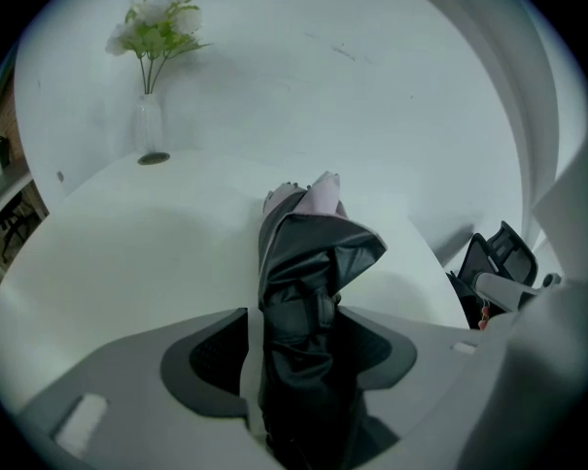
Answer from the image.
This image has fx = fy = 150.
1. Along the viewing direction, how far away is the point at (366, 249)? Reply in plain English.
Judging by eye, the point at (366, 249) is 8.3 centimeters from the camera.
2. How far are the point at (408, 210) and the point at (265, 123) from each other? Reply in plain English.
The distance separating the point at (408, 210) and the point at (265, 123) is roughly 48.9 centimeters.
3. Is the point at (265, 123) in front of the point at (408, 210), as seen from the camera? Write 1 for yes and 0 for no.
1
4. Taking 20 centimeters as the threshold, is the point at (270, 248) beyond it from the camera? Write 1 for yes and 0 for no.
0
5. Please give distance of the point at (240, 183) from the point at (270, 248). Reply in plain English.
From the point at (240, 183) to the point at (270, 248) it is 18.4 centimeters.
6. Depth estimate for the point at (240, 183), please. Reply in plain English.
Looking through the camera, the point at (240, 183) is about 23.4 centimeters away.
